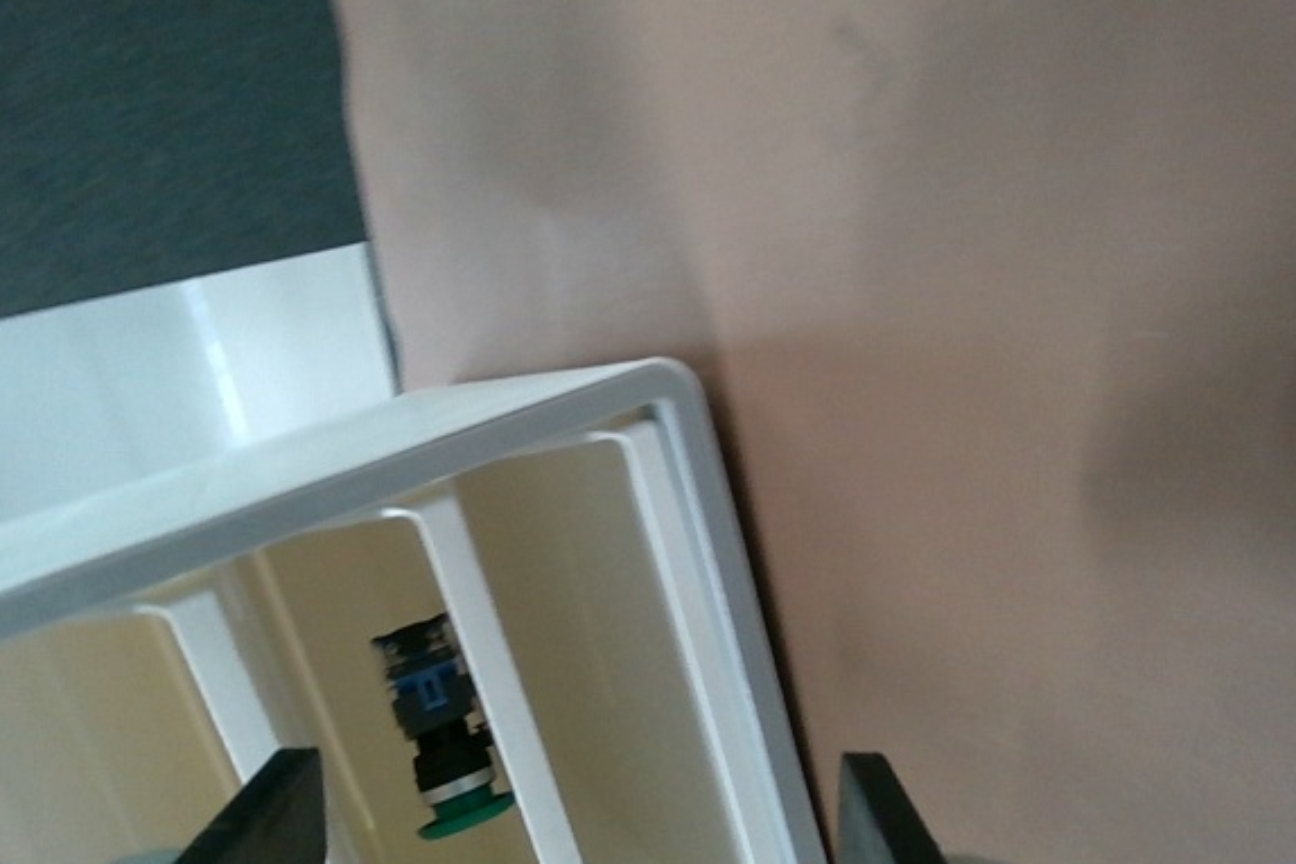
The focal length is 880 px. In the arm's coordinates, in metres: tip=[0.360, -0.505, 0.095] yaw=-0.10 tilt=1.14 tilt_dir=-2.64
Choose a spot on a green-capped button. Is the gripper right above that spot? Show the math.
Green-capped button: pixel (448, 741)
Spot straight below the gripper: (973, 603)
Offset right in the image: about -0.122 m
Offset up in the image: about -0.122 m
Image right, in the arm's axes = (cos(yaw), sin(yaw)) = (cos(-0.10), sin(-0.10)) = (0.995, -0.100)
Image up, in the arm's axes = (-sin(yaw), cos(yaw)) = (0.100, 0.995)
Move = offset right * image right + offset up * image up = -0.122 * (0.995, -0.100) + (-0.122) * (0.100, 0.995) = (-0.134, -0.109) m
Target = tip + move = (0.360, -0.505) + (-0.134, -0.109) = (0.226, -0.614) m
Distance to move = sqrt((-0.134)^2 + (-0.109)^2) = 0.173 m
Lined up (within 0.02 m)? 0.173 >= 0.02, so no
